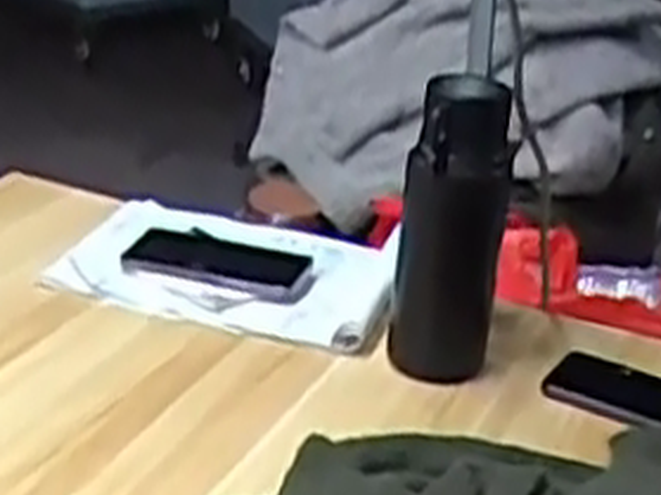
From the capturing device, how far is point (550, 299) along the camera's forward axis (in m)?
1.32

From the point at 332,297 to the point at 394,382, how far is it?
0.385 feet

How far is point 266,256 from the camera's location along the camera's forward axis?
1289 mm

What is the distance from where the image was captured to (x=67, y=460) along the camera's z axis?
97.9cm

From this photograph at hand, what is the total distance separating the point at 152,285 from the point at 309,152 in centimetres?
40.2

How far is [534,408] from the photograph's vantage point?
3.508ft

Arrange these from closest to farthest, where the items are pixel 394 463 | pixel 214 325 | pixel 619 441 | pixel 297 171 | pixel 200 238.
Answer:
1. pixel 394 463
2. pixel 619 441
3. pixel 214 325
4. pixel 200 238
5. pixel 297 171

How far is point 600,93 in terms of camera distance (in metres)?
1.59

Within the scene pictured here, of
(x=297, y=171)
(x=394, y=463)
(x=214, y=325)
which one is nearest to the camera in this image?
(x=394, y=463)

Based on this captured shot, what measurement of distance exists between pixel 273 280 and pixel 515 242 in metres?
0.28

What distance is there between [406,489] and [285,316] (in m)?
0.31

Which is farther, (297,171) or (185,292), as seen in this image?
(297,171)

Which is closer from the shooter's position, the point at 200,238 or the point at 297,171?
the point at 200,238

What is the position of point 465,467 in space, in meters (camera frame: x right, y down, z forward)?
(0.088, 0.143, 0.902)

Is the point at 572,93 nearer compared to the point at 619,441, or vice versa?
the point at 619,441

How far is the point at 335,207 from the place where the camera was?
58.66 inches

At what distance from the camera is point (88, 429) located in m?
1.01

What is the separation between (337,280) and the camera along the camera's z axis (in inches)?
48.98

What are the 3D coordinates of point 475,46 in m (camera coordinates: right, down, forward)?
(0.139, -0.194, 1.339)

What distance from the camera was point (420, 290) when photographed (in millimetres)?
1115

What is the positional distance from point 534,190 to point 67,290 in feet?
1.68

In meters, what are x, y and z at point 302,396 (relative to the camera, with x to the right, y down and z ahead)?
(-0.023, 0.119, 1.116)

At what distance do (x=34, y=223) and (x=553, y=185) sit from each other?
1.762 ft
